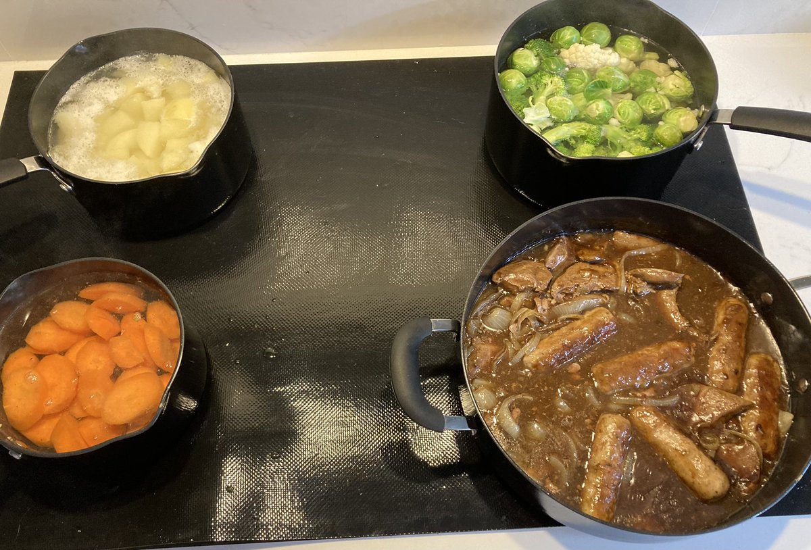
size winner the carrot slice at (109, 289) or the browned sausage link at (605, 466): the browned sausage link
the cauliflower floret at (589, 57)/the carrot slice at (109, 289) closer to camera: the carrot slice
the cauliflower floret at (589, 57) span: 2.3 inches
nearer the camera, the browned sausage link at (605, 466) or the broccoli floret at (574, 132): the browned sausage link
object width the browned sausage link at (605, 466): 1.0 inches
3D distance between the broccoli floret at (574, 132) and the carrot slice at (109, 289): 17.5 inches
